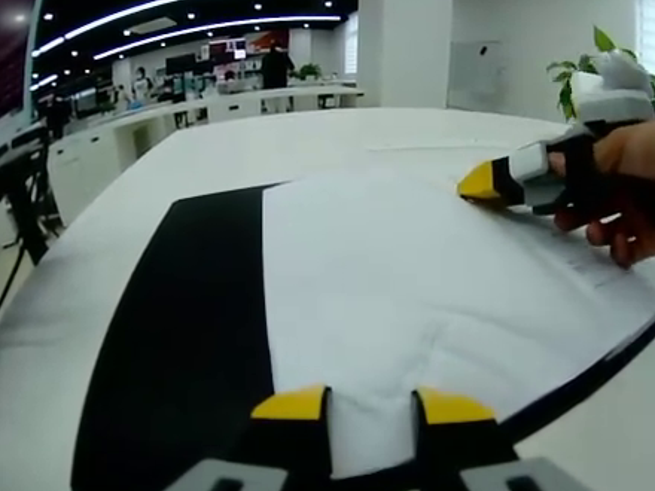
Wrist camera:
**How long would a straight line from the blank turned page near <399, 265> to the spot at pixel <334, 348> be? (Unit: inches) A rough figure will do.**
approx. 3 in

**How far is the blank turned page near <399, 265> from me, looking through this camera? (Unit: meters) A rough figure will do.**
approx. 0.19 m

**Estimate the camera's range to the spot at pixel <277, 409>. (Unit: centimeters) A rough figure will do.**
approx. 9 cm

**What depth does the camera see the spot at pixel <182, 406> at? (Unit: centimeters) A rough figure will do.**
approx. 12 cm

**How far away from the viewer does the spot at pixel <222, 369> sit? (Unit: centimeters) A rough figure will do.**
approx. 14 cm

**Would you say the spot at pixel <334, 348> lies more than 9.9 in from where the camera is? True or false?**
false

